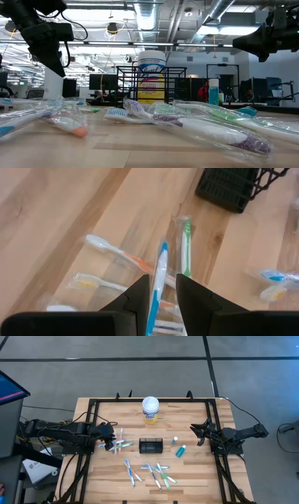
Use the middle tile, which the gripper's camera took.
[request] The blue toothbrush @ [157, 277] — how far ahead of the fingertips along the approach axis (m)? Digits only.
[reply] 0.078
